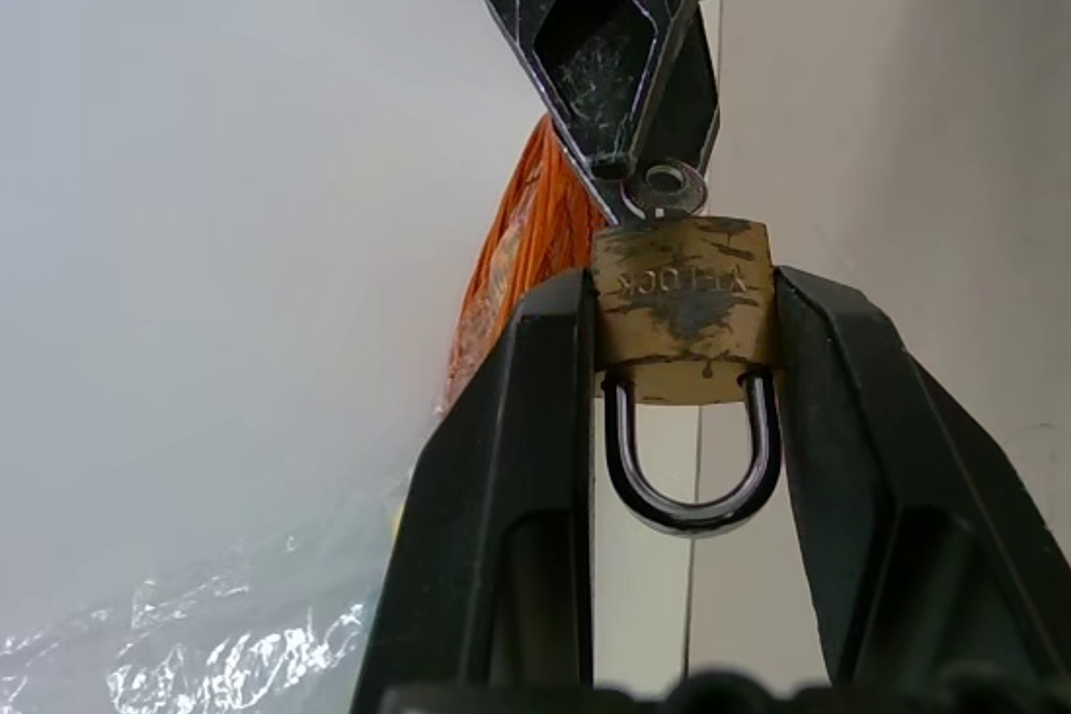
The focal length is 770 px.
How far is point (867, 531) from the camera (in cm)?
6.4
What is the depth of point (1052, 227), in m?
0.20
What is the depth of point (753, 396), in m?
0.09
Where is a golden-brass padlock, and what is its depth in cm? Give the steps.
Position in the image: (685, 283)
Edges: (681, 217), (687, 404)
Apparent span = sqrt((687 - 681)**2 + (404 - 217)**2) = 187 px
Actual span ~ 2.4 cm
Distance = focal length * actual span / apparent span = 770 * 2.4 / 187 = 9.9 cm
